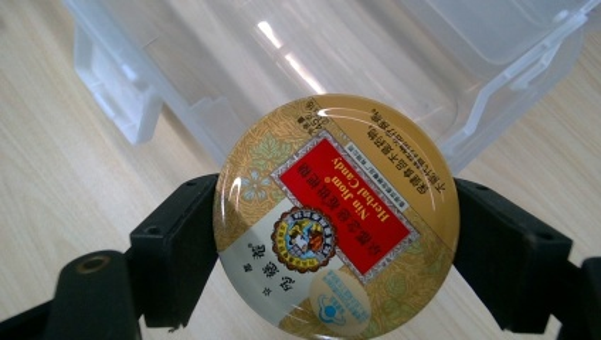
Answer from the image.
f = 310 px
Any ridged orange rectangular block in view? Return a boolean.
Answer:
False
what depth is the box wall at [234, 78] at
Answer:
252 millimetres.
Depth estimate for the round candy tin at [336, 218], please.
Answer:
81 millimetres.
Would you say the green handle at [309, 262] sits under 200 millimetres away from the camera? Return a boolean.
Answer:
I don't see the green handle anywhere in the frame.
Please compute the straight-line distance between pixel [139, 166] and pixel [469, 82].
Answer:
279 millimetres.
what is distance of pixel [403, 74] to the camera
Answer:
261 millimetres.
